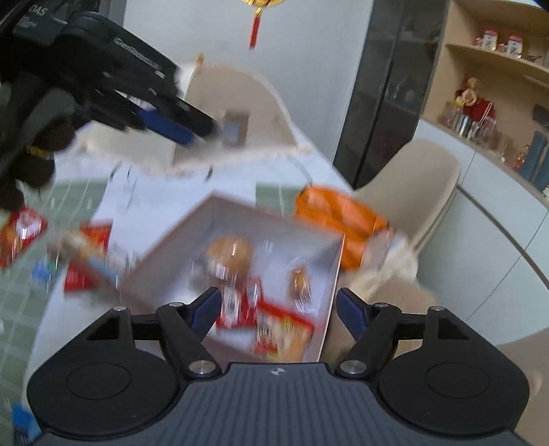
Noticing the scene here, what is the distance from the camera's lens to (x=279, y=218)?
341 mm

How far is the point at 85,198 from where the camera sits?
387 millimetres

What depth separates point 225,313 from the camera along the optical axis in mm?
270

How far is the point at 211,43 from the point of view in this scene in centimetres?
138.3

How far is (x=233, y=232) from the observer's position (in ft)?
1.20

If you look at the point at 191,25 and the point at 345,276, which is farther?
the point at 191,25

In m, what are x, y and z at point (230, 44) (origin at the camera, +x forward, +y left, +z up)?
(1.418, 0.317, 1.302)

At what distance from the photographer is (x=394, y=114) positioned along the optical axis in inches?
51.90

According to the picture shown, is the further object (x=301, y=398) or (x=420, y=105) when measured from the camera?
(x=420, y=105)

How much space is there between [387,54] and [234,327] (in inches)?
71.32

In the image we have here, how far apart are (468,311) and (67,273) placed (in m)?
1.24

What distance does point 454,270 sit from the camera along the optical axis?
90.3cm

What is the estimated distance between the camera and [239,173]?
563mm

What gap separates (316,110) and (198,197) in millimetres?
1731

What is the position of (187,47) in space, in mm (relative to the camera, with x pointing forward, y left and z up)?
(1365, 614, 1278)

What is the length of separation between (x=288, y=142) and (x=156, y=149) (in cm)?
37.4

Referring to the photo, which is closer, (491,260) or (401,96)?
(491,260)

